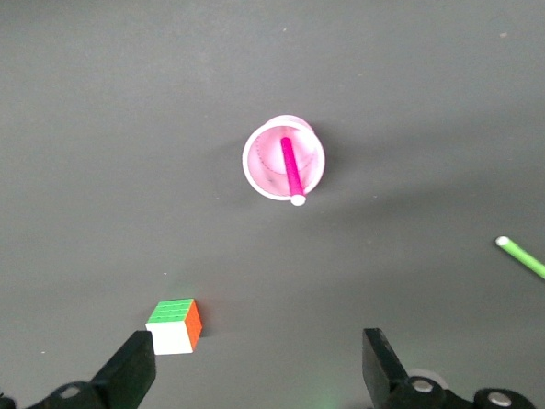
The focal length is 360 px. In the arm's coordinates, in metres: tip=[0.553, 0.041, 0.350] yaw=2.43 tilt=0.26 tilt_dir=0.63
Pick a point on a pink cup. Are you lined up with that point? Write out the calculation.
Pink cup: at (264, 163)
Going straight down, the gripper lands at: (286, 193)
Error right in the image ≈ -0.035 m
Error up in the image ≈ 0.020 m
Image right, in the arm's axes = (cos(yaw), sin(yaw)) = (cos(2.43), sin(2.43)) = (-0.757, 0.653)
Image up, in the arm's axes = (-sin(yaw), cos(yaw)) = (-0.653, -0.757)
Move = error right × image right + error up × image up = -0.035 × (-0.757, 0.653) + 0.020 × (-0.653, -0.757) = (0.013, -0.038) m
New position = tip + move = (0.553, 0.041) + (0.013, -0.038) = (0.566, 0.003) m
Length of the move = √(0.013² + (-0.038)²) = 0.040 m
Lined up (within 0.02 m)? 0.040 ≥ 0.02, so no
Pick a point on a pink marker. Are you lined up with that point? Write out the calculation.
Pink marker: at (296, 191)
Going straight down, the gripper lands at: (286, 193)
Error right in the image ≈ 0.012 m
Error up in the image ≈ 0.008 m
Image right, in the arm's axes = (cos(yaw), sin(yaw)) = (cos(2.43), sin(2.43)) = (-0.757, 0.653)
Image up, in the arm's axes = (-sin(yaw), cos(yaw)) = (-0.653, -0.757)
Move = error right × image right + error up × image up = 0.012 × (-0.757, 0.653) + 0.008 × (-0.653, -0.757) = (-0.014, 0.002) m
New position = tip + move = (0.553, 0.041) + (-0.014, 0.002) = (0.539, 0.043) m
Length of the move = √((-0.014)² + 0.002²) = 0.014 m
Lined up (within 0.02 m)? 0.014 < 0.02, so yes
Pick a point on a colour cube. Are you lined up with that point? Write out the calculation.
Colour cube: at (174, 323)
Going straight down, the gripper lands at: (286, 193)
Error right in the image ≈ -0.174 m
Error up in the image ≈ -0.213 m
Image right, in the arm's axes = (cos(yaw), sin(yaw)) = (cos(2.43), sin(2.43)) = (-0.757, 0.653)
Image up, in the arm's axes = (-sin(yaw), cos(yaw)) = (-0.653, -0.757)
Move = error right × image right + error up × image up = -0.174 × (-0.757, 0.653) + (-0.213) × (-0.653, -0.757) = (0.271, 0.048) m
New position = tip + move = (0.553, 0.041) + (0.271, 0.048) = (0.824, 0.089) m
Length of the move = √(0.271² + 0.048²) = 0.275 m
Lined up (within 0.02 m)? 0.275 ≥ 0.02, so no
